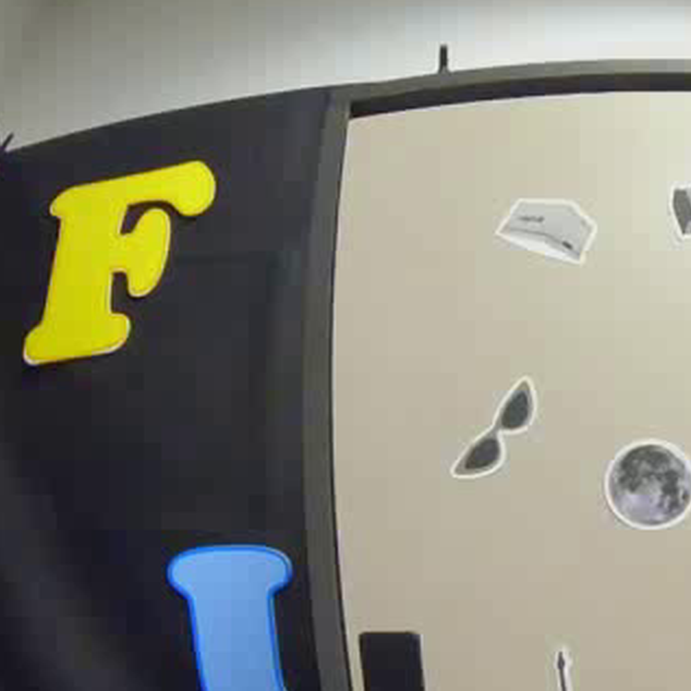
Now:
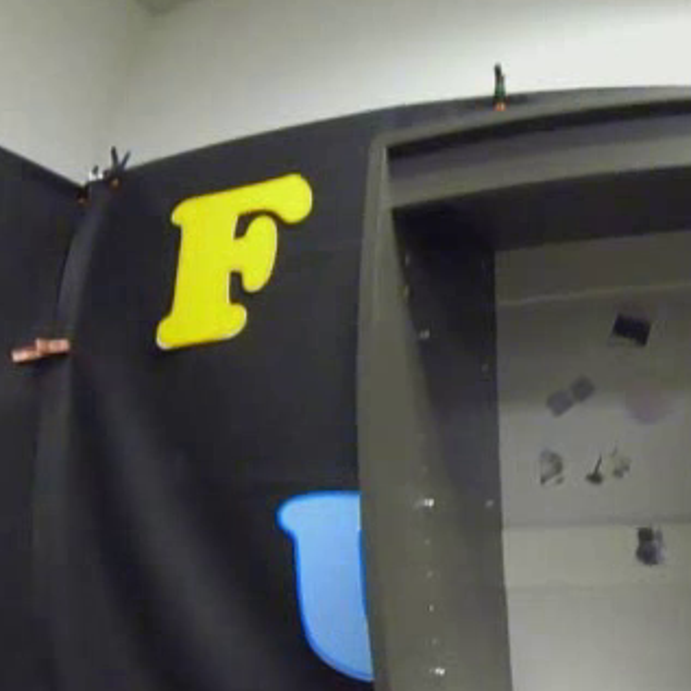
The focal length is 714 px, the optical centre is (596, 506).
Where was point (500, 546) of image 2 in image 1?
hidden
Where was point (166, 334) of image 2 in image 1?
[36, 347]
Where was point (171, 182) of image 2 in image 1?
[56, 167]
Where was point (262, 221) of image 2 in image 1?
[155, 214]
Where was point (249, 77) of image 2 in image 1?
[142, 59]
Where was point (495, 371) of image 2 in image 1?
hidden
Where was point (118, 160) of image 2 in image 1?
out of view
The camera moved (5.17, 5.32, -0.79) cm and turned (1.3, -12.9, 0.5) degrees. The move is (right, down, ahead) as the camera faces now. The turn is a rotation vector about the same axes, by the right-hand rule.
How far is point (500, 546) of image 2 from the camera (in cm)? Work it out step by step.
In image 1: hidden, so can't triangulate
Estimated depth ≈ 75.6 cm
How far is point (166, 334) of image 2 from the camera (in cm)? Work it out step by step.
In image 1: (36, 347)
Lens distortion: too large to triangulate
Estimated depth ≈ 90.9 cm
